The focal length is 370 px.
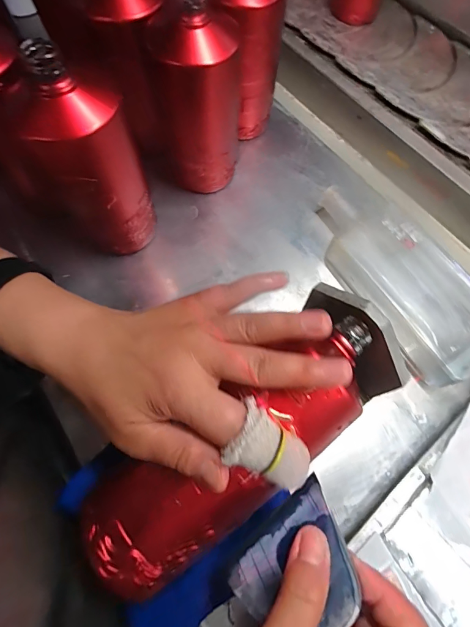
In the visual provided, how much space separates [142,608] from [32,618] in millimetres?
62

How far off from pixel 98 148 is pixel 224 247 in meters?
0.189

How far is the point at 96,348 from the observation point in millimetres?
235

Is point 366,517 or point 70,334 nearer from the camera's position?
point 70,334

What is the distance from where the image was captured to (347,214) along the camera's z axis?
37.5 cm

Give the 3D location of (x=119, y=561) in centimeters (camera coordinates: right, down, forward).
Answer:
(-6.3, 13.2, 23.9)

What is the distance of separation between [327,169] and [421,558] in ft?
1.297

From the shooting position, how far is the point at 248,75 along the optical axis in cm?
35.4

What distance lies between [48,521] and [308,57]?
1.838ft

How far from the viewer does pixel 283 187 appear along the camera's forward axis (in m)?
0.435

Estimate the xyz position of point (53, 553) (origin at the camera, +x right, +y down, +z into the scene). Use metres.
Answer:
(-0.119, 0.152, 0.287)

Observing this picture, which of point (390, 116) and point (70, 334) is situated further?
point (390, 116)

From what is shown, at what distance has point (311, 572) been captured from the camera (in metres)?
0.213

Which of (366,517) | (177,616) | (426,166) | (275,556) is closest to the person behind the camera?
(275,556)

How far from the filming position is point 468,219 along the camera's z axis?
1.343ft

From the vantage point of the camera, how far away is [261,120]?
1.409ft

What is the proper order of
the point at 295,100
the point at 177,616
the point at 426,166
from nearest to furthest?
the point at 177,616 → the point at 426,166 → the point at 295,100

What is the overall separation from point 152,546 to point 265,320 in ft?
0.477

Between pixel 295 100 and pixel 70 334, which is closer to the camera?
pixel 70 334

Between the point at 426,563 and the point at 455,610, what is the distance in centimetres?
3.3

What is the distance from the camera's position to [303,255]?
1.347ft

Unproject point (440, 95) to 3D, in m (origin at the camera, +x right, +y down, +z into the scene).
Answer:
(0.283, -0.301, 0.439)

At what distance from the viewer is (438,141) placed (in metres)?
0.417
